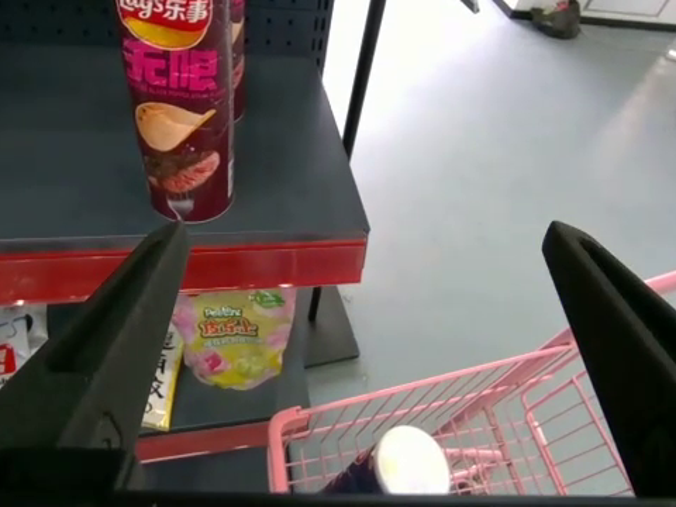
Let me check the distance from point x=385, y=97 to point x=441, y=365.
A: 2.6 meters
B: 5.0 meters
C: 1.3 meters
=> C: 1.3 meters
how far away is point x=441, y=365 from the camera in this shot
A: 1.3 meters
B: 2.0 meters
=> A: 1.3 meters
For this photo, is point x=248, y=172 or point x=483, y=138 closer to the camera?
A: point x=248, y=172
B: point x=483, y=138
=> A: point x=248, y=172
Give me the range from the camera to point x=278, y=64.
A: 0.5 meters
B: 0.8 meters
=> A: 0.5 meters
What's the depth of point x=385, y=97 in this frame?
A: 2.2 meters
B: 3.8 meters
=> A: 2.2 meters
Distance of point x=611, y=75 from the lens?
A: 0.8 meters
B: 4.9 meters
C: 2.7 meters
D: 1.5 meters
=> C: 2.7 meters
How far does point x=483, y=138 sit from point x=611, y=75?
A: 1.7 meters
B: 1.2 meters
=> B: 1.2 meters
